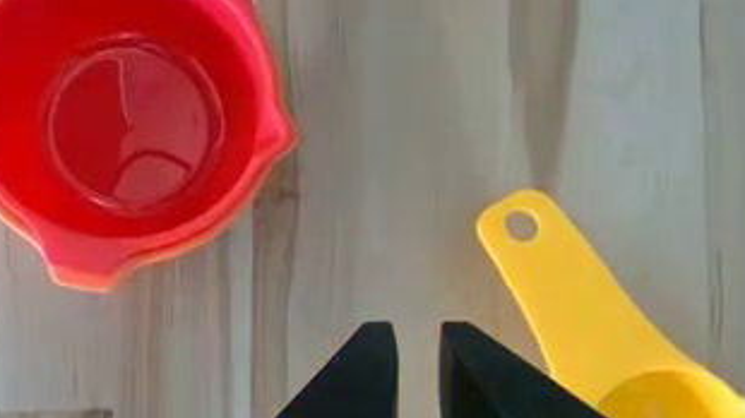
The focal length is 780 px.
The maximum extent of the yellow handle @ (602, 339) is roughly 69 mm.
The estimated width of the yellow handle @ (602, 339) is 32 mm.
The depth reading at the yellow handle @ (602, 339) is 247 mm.
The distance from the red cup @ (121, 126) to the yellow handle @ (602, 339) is 166 mm.
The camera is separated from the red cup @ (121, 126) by 245 mm.
